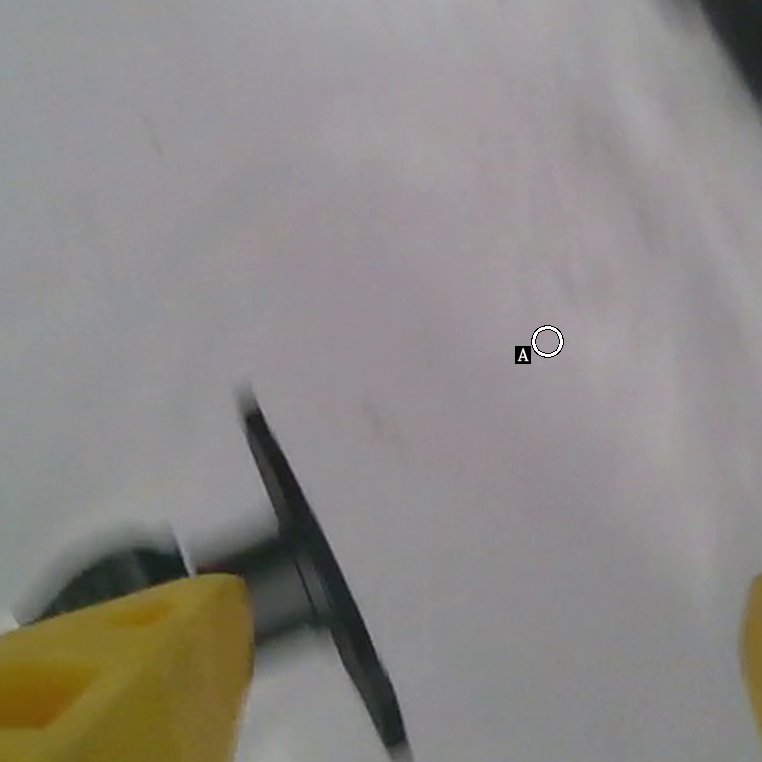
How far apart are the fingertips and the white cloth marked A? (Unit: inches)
6.1 inches
